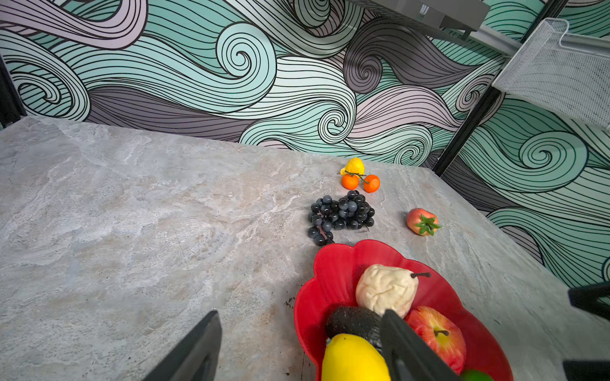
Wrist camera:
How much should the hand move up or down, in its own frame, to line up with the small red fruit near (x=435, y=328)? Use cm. down by 14.4
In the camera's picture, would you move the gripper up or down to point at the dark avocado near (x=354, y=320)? down
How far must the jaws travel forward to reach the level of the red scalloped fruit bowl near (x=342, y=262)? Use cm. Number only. 17.7
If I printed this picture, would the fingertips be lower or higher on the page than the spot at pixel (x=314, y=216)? lower
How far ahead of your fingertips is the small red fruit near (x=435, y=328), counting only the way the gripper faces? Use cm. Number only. 8.6
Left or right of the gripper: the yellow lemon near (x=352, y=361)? right
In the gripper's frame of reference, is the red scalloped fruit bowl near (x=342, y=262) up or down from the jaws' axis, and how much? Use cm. down by 13.9
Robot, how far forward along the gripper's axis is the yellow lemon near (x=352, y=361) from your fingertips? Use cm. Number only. 3.9
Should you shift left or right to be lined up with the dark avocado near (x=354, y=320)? right
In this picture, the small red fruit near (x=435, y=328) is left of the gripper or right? right
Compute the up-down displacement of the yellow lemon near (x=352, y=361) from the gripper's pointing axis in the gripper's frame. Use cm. down by 11.1
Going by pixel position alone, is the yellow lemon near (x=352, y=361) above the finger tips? no
